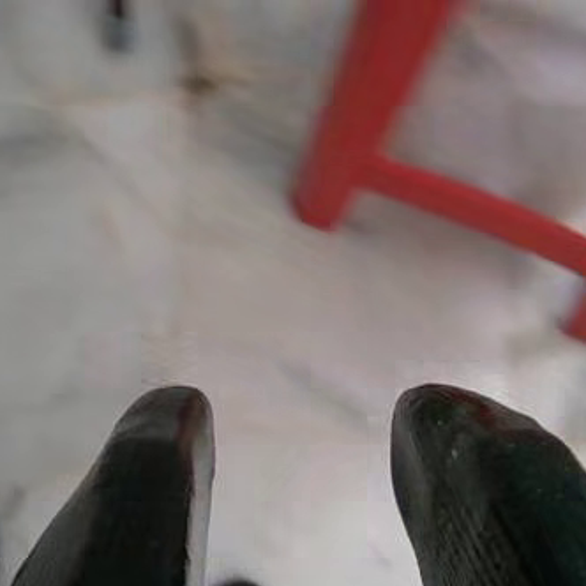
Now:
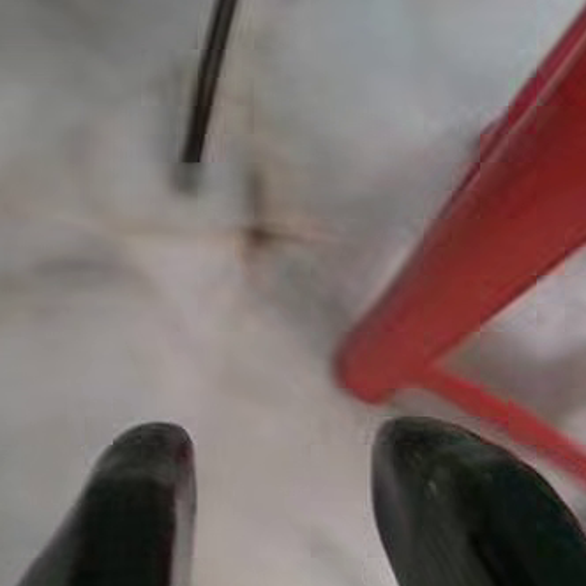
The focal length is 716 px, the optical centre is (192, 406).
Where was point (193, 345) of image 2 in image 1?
[147, 201]
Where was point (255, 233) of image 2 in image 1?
[194, 82]
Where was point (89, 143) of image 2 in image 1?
[12, 18]
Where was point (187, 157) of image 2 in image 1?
[114, 13]
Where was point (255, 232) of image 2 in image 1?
[194, 80]
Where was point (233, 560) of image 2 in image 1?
[217, 398]
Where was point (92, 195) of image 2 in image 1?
[24, 70]
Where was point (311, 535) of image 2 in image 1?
[289, 363]
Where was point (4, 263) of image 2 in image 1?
out of view
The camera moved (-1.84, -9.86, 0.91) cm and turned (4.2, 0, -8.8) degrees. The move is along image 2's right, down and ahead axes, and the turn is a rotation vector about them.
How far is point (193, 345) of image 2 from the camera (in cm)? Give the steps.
Same point in image 1: (147, 201)
Lens distortion: small
Corrected for the turn = (147, 201) rotated by (-4.2, 0, 8.8) degrees = (175, 252)
Disparity in y = 252 − 345 = -93 px
Pixels from centre = 252 − 406 = -154 px
Depth = (focal length × move down − pixels from centre × move ahead) / disparity = (716 × (-9.86) − (-154) × 0.91) / (-93) = (-7059.76 − (-140.14)) / (-93) = -6919.62 / (-93) = 74.4 cm
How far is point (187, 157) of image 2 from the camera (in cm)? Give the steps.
Same point in image 1: (114, 13)
Lens distortion: small
Corrected for the turn = (114, 13) rotated by (-4.2, 0, 8.8) degrees = (172, 72)
Disparity in y = 72 − 157 = -85 px
Pixels from centre = 72 − 406 = -334 px
Depth = (focal length × move down − pixels from centre × move ahead) / disparity = (716 × (-9.86) − (-334) × 0.91) / (-85) = (-7059.76 − (-303.94)) / (-85) = -6755.82 / (-85) = 79.5 cm
